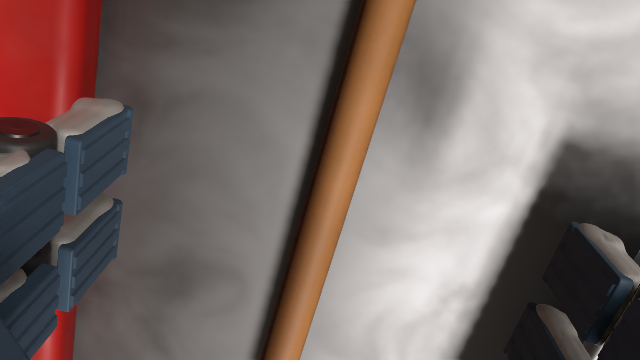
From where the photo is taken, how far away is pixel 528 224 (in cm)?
22.0

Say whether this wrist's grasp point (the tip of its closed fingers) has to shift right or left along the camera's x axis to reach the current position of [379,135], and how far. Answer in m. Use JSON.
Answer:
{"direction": "right", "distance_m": 0.020}

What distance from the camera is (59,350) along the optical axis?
0.774ft

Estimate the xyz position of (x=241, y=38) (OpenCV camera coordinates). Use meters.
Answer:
(-0.029, -0.053, 0.195)

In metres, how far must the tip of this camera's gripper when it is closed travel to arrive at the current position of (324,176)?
0.053

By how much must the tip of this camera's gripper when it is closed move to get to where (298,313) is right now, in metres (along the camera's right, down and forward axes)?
(-0.013, 0.041, 0.075)

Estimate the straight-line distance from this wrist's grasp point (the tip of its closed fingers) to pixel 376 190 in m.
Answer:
0.073

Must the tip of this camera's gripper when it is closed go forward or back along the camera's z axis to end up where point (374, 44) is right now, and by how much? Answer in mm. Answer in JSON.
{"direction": "forward", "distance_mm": 28}

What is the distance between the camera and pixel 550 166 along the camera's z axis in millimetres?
209

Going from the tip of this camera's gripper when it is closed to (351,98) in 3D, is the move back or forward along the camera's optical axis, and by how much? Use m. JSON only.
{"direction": "forward", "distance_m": 0.037}

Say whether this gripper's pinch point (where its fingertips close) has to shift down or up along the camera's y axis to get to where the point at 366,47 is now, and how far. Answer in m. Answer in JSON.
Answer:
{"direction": "up", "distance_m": 0.062}

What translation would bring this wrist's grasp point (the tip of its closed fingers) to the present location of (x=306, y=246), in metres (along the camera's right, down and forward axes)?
(-0.010, 0.010, 0.062)

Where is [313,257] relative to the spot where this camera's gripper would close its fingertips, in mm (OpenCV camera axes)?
(-7, 15, 64)

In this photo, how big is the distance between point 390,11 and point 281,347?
5.86 inches

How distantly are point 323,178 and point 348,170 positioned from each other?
1.0 centimetres

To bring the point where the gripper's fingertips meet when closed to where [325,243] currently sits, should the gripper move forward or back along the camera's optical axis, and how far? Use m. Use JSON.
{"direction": "forward", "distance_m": 0.061}

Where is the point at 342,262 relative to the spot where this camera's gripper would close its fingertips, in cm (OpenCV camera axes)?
(0.6, 2.0, 8.4)

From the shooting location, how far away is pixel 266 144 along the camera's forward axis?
0.212 m

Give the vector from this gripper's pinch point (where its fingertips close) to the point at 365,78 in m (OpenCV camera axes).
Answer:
(0.012, -0.052, 0.033)
